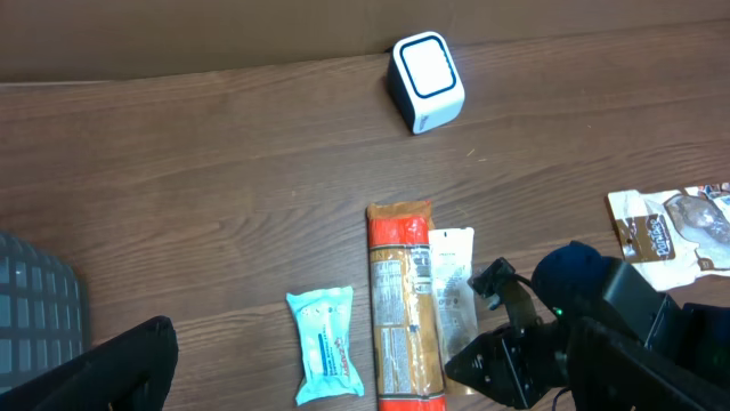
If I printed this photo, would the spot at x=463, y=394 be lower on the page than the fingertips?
yes

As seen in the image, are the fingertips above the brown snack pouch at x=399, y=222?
no

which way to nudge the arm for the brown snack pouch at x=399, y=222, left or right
right

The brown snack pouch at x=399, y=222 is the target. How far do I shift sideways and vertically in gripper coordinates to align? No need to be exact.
4 cm right, then 17 cm down

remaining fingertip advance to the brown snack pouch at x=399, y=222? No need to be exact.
about 37 cm

